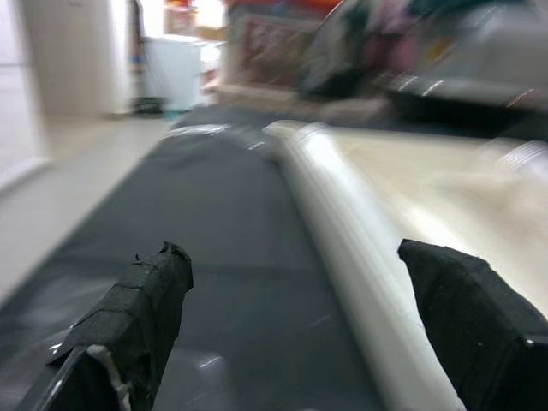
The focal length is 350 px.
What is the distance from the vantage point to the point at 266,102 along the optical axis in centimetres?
101.5

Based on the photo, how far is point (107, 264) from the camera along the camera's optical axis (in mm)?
208

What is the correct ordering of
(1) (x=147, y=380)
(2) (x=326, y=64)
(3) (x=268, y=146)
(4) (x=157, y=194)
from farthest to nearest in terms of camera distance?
(2) (x=326, y=64), (3) (x=268, y=146), (4) (x=157, y=194), (1) (x=147, y=380)

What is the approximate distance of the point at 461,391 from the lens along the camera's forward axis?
75mm

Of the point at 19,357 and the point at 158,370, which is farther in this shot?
the point at 19,357

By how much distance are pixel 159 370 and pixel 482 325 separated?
70 millimetres

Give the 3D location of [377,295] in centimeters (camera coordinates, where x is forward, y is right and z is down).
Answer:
(17.8, 5.0, 4.5)

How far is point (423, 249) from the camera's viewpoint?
0.315 ft

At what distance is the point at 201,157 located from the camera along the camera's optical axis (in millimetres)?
407

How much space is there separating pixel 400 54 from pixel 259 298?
3.050 ft

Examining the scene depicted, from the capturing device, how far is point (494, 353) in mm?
66

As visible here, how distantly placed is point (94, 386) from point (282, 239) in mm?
201

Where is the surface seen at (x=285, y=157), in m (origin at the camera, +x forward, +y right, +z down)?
(0.416, 0.009, -0.057)

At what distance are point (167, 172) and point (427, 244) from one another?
29.7 cm

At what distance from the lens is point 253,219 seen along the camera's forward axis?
0.925ft

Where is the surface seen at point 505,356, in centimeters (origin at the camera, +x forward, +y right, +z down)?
(6.3, 4.1, 2.7)

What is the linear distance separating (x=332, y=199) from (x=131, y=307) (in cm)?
20.4

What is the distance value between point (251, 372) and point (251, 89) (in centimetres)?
96.0

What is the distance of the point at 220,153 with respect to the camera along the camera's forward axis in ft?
1.39

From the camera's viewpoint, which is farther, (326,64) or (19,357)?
(326,64)

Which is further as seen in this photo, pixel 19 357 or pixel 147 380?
pixel 19 357

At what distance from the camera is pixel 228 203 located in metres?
0.30

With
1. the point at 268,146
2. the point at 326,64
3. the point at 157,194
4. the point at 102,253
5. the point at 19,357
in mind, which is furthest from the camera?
the point at 326,64
